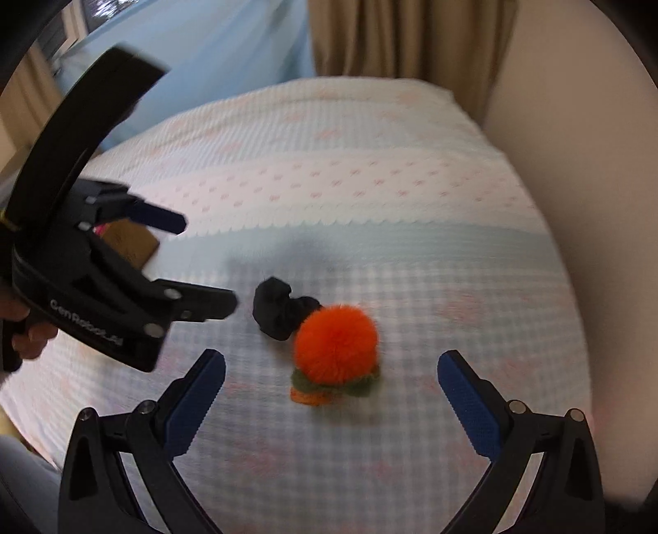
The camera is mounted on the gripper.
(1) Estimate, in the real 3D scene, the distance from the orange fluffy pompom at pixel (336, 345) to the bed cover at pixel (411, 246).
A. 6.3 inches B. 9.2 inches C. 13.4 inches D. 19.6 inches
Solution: A.
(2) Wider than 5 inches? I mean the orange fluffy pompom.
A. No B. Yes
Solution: A.
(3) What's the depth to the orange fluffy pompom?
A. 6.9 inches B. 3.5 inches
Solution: A.
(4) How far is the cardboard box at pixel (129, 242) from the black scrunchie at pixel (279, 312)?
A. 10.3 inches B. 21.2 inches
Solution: A.
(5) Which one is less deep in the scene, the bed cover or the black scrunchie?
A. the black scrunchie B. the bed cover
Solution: A.
